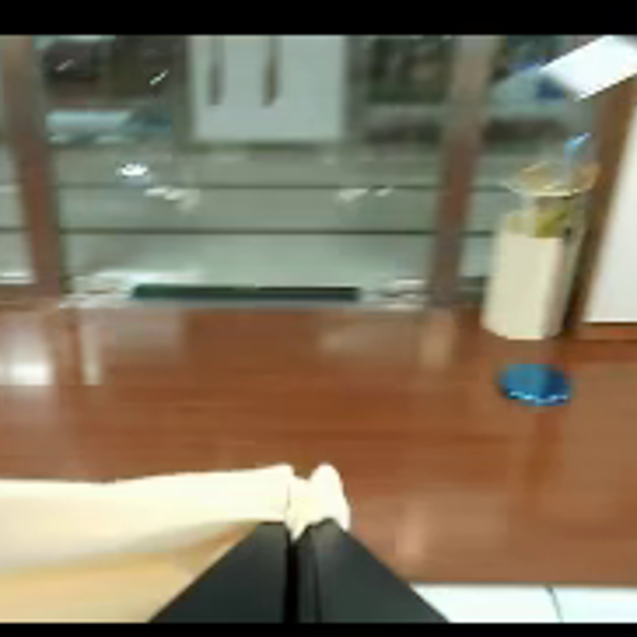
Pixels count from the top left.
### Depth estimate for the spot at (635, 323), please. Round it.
4ft

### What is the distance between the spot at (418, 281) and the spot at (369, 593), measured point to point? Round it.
4ft

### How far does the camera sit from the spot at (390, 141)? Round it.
4ft

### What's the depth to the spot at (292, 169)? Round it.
4ft

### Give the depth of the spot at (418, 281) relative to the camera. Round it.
5ft

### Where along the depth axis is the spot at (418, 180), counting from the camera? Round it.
4ft

